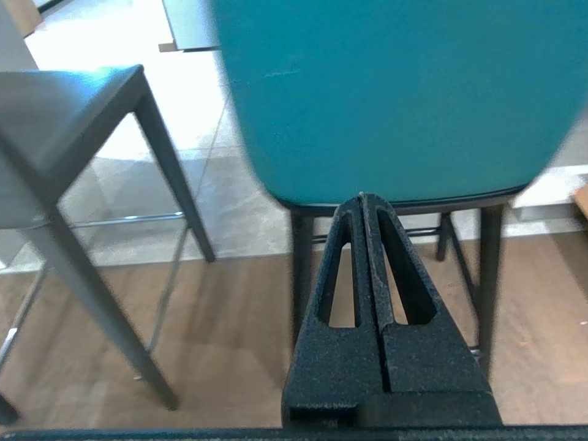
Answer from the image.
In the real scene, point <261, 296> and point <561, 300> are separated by 30in, point to point.
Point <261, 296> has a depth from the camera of 42in.
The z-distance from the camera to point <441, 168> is 16in.
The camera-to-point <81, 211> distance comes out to 56in.
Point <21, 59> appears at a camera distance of 54in.
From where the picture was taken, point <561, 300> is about 37in away.
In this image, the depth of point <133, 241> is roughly 51in.
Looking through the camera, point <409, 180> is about 17in away.
